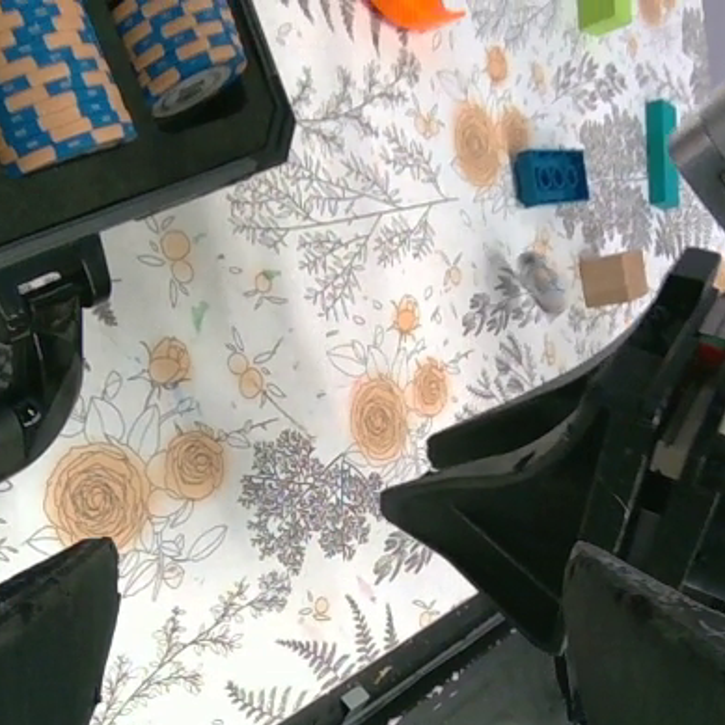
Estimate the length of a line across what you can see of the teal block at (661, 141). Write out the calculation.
Physical size ≈ 7.7 cm
Edges: (659, 101), (665, 207)
Apparent size = √((665 - 659)² + (207 - 101)²) = 106 px
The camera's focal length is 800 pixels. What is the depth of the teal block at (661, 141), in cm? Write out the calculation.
Distance from the camera = focal length × physical size / apparent size = 800 × 7.7 / 106 = 58.1 cm
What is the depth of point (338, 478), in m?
0.359
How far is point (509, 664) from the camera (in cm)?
45.3
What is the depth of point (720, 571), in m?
0.205
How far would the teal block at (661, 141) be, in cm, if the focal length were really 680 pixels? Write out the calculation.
Distance from the camera = focal length × physical size / apparent size = 680 × 7.7 / 106 = 49.4 cm
